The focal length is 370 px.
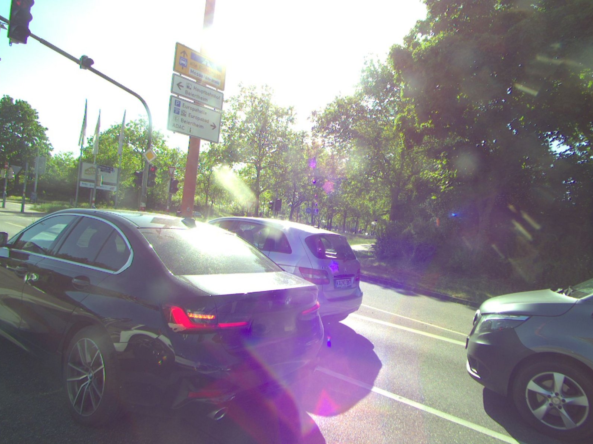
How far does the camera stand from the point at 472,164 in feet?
37.9

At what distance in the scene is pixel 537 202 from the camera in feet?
50.8

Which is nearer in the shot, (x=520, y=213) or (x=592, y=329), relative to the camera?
(x=592, y=329)

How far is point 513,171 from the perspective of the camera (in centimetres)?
1122

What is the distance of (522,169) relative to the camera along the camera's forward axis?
10.7m

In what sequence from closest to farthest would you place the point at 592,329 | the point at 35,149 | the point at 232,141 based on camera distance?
the point at 592,329
the point at 232,141
the point at 35,149

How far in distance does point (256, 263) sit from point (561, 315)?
9.26ft

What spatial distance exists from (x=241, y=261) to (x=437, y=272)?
500 inches

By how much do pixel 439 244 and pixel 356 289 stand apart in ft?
34.5

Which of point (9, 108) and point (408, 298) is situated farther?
point (9, 108)

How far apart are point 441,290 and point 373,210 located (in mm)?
66178

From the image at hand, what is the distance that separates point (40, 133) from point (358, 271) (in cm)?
6774

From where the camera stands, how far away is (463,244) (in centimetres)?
1526

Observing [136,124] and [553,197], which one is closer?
[553,197]

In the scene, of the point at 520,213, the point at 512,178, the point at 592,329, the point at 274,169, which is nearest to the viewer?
the point at 592,329

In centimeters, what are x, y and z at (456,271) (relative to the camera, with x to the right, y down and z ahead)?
(618, 185, 1378)

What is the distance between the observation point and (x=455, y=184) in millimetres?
12776

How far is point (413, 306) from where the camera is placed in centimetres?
903

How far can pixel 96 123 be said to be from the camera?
123ft

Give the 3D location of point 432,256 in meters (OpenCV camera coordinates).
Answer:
(5.84, 1.45, 15.30)

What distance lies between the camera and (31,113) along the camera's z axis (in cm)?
5670

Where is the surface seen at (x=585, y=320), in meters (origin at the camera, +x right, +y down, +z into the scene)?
(2.55, 0.83, 3.06)

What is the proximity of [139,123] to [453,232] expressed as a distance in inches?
1443
